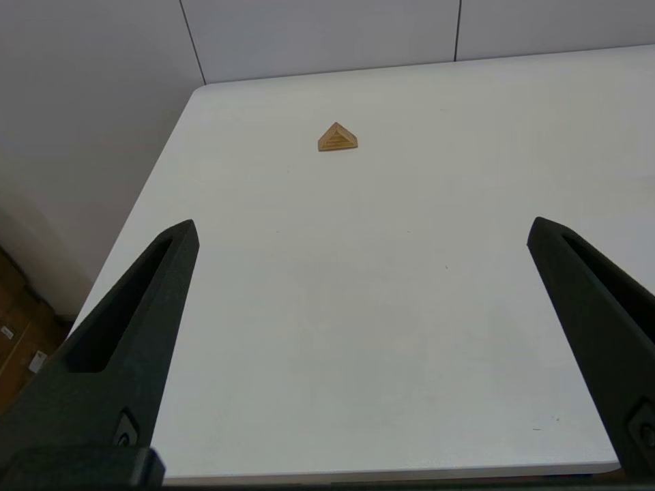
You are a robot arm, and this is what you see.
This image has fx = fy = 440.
(1) camera to the point at <521, 339> distance pls
Solution: 32.2 cm
(2) I'd like to know the distance between the point at <521, 339> and the point at <456, 327>.
Solution: 4.8 cm
(3) Nearer to camera: the point at <427, 63>, or the point at <574, 462>?
Solution: the point at <574, 462>
(4) So how far away from us is the point at <172, 243> in this picture?
Solution: 10.3 cm
(5) farther from camera: the point at <546, 306> than the point at <578, 93>? Return a boolean.
Solution: false
